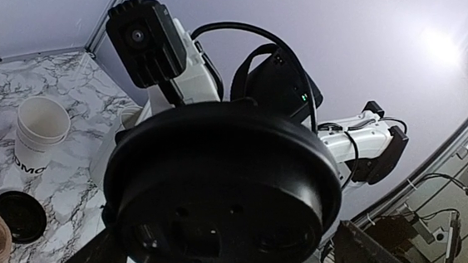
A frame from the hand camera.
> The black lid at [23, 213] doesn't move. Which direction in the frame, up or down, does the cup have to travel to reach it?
Down.
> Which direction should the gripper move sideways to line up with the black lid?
Left.
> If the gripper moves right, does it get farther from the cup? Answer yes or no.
Yes.
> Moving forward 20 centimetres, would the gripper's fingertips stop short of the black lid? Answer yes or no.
No.
